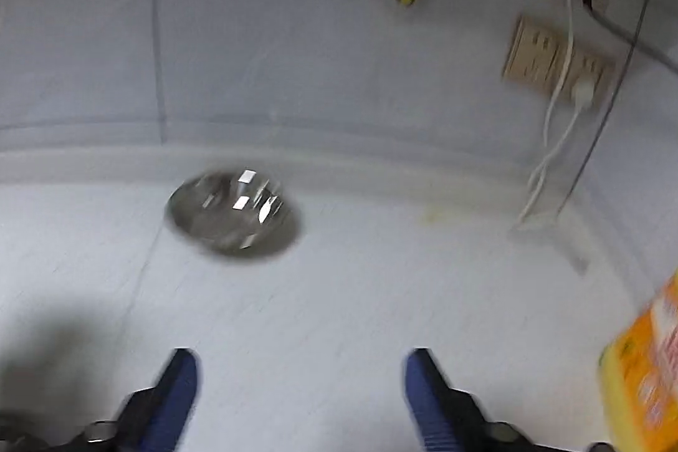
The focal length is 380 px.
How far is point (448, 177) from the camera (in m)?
0.457
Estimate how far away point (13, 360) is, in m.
0.261
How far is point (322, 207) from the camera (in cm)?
44.3
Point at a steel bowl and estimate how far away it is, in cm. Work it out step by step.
Position in the image: (233, 210)
Endpoints: (181, 231), (279, 189)
Size in pixels = √((279 − 181)² + (231 − 189)²) = 107 px
Real size ≈ 12.0 cm
Distance from the camera = focal length × real size / size in pixels = 380 × 12.0 / 107 = 42.6 cm
